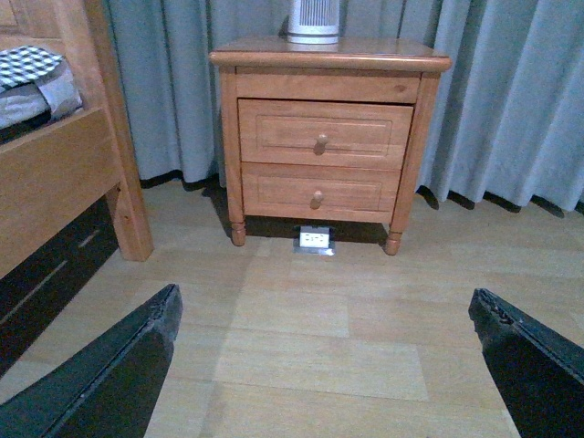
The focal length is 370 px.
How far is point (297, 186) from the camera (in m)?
0.87
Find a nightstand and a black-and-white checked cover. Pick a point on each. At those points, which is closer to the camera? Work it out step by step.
Nightstand: pixel (325, 122), depth ~ 78.0 cm
Black-and-white checked cover: pixel (25, 64), depth ~ 60.9 cm
Comparison: 60.9 < 78.0
Closer to the camera: black-and-white checked cover
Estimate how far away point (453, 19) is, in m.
0.88
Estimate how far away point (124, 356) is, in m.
0.07
